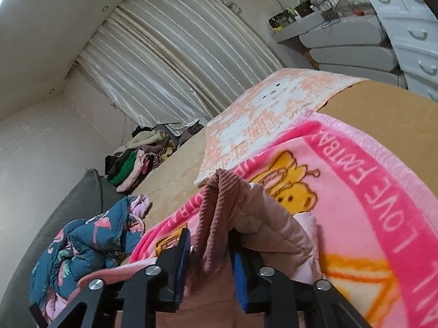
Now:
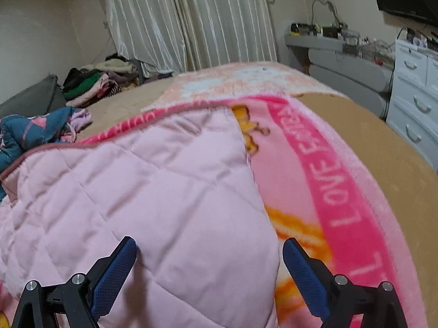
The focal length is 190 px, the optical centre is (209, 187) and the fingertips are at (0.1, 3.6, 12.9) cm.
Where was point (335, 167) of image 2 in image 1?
[387, 187]
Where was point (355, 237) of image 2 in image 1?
[415, 254]
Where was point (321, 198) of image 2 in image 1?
[382, 228]
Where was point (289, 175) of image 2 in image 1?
[350, 215]
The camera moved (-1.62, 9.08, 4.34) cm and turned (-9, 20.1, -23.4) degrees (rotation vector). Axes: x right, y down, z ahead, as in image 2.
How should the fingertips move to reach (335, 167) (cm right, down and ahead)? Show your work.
Match in image 1: (387, 187)
Lens distortion: too large to triangulate
Depth by eye ≈ 25.8 cm
Right of the camera ≈ 20.3 cm
Down from the camera ≈ -3.3 cm
From the fingertips = (right, down, depth) − fingertips = (20.3, -3.3, 25.8) − (0.1, 3.6, 12.9) = (20.2, -6.9, 12.9) cm
Between the fingers? no
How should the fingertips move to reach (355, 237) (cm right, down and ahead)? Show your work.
Match in image 1: (415, 254)
Lens distortion: too large to triangulate
Depth by eye ≈ 17.2 cm
Right of the camera ≈ 17.4 cm
Down from the camera ≈ 5.9 cm
From the fingertips = (right, down, depth) − fingertips = (17.4, 5.9, 17.2) − (0.1, 3.6, 12.9) = (17.3, 2.3, 4.3) cm
Between the fingers? no
